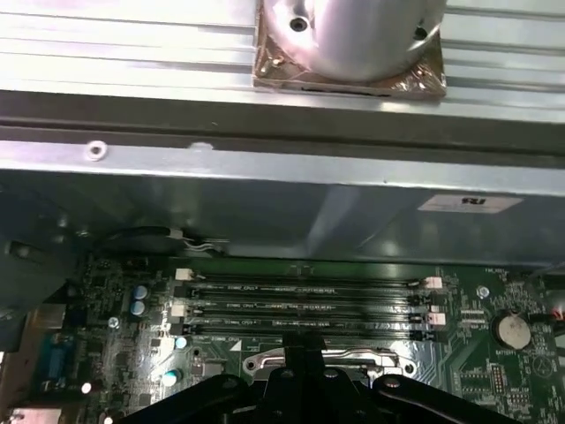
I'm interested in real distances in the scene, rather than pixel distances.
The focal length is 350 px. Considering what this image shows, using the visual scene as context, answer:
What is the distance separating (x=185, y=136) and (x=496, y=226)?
135 millimetres

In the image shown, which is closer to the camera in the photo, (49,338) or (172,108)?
(172,108)

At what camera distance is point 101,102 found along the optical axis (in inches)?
3.11

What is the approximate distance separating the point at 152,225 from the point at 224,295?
6.9cm

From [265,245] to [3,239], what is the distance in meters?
0.121

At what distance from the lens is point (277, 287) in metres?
0.220

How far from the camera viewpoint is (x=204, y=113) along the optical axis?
0.080m

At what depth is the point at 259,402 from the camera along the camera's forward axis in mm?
94

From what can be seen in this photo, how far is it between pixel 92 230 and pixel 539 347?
0.893 feet

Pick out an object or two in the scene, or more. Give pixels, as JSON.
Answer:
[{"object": "case wall", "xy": [265, 190]}]

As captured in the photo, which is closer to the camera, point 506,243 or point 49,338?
point 506,243

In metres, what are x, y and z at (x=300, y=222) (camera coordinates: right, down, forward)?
(0.008, 0.003, 0.158)

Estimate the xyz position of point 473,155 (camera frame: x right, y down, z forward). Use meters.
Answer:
(0.046, -0.015, 0.083)

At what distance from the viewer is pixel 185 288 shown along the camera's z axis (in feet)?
0.659

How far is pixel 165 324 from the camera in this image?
211 mm

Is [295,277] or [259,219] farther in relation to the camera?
[295,277]

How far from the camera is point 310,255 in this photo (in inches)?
8.55

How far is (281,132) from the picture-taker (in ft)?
0.264
